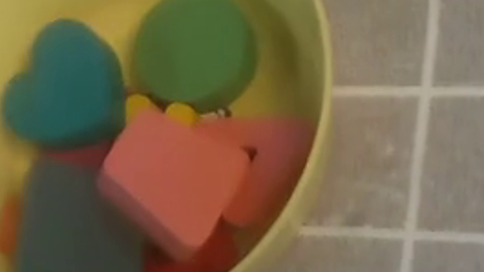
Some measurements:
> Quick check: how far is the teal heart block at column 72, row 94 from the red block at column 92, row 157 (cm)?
The distance is about 1.8 centimetres.
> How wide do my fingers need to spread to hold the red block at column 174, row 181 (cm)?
3.3 centimetres wide.
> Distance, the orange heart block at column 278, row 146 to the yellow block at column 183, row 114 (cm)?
Around 3.0 centimetres, point to point.
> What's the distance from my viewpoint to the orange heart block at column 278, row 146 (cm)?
Around 29.3 centimetres.
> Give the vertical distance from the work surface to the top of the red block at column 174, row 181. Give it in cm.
It reaches 3.9 centimetres.
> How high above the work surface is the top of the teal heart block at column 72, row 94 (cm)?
It reaches 2.7 centimetres.
